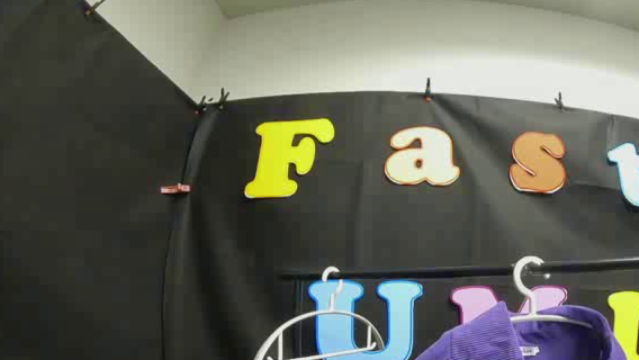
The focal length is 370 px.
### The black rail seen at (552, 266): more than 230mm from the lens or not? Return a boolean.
True

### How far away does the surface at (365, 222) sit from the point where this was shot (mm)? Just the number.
1079

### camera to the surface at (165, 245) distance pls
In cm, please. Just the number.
113.3

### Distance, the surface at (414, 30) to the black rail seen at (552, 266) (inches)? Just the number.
66.5

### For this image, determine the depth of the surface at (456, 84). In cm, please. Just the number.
127.2

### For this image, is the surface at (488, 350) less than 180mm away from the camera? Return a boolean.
False

